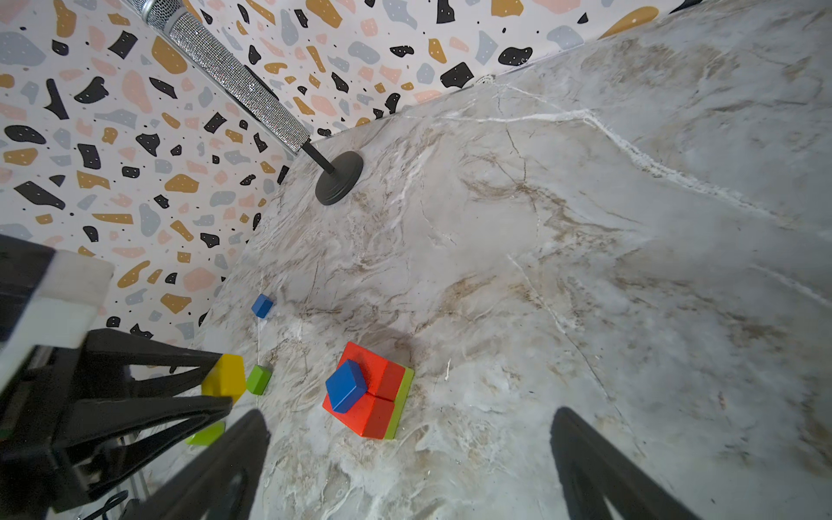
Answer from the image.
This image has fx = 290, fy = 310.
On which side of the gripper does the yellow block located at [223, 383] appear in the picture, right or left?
Left
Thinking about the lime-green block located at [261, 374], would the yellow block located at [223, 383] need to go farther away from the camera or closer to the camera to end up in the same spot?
Farther
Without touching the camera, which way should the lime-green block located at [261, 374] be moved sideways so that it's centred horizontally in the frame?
Right
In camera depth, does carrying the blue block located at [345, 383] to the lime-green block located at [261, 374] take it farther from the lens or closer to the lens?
Farther
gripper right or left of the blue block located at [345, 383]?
Right
